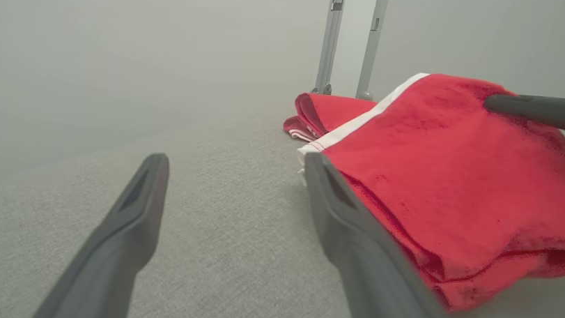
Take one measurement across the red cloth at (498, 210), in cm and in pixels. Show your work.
True span ~ 15.6 cm
Opposite edges: (405, 90), (550, 277)
Apparent span = sqrt((550 - 405)**2 + (277 - 90)**2) = 237 px
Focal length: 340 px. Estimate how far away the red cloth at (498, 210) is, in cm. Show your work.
Depth = focal length * true span / apparent span = 340 * 15.6 / 237 = 22.4 cm
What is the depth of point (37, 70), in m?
0.55
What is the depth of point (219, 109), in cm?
84.8
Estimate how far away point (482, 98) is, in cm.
26.4
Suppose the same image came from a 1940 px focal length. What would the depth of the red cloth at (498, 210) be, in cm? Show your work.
Depth = focal length * true span / apparent span = 1940 * 15.6 / 237 = 127.7 cm
